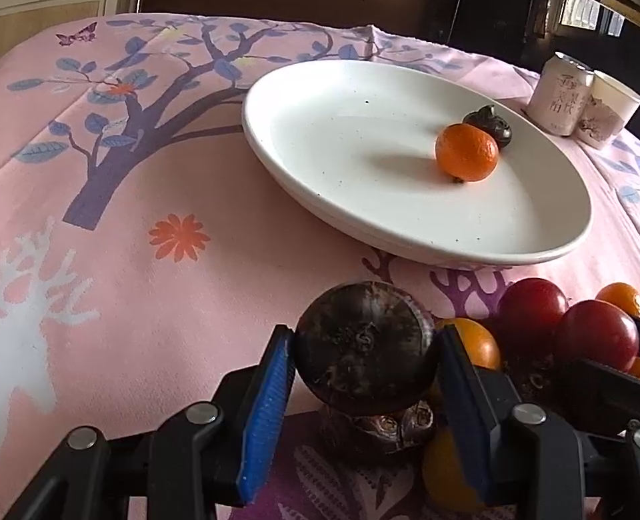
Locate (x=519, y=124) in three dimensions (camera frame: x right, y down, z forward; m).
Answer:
(0.180, -0.123, 0.327)

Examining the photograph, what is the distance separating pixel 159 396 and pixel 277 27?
0.48 meters

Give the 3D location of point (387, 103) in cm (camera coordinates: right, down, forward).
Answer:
(5.9, -14.3, 35.2)

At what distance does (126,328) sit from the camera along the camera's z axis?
16.5 centimetres

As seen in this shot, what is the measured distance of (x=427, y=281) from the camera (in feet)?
0.70

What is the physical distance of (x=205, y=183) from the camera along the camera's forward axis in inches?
9.41

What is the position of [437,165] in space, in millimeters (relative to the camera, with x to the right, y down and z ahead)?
(87, -70, 292)

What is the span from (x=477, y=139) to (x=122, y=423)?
25.9 centimetres

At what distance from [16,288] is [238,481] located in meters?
0.17

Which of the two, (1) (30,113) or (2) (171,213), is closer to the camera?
(2) (171,213)

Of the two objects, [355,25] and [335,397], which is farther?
[355,25]

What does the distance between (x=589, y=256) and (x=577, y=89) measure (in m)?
0.24

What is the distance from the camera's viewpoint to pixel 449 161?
0.26 m

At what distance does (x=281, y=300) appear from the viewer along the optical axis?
191 millimetres

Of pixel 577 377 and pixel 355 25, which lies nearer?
pixel 577 377

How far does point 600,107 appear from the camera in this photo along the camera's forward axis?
37.6cm

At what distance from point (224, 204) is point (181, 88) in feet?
0.54

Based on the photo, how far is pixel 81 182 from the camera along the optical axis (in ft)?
0.73

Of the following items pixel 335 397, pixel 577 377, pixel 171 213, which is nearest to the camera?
pixel 335 397

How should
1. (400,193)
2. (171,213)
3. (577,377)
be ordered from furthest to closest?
(400,193)
(171,213)
(577,377)

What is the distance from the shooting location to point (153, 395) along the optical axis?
14.8 cm

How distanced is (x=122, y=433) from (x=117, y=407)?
12 millimetres

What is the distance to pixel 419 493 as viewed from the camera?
0.448 feet
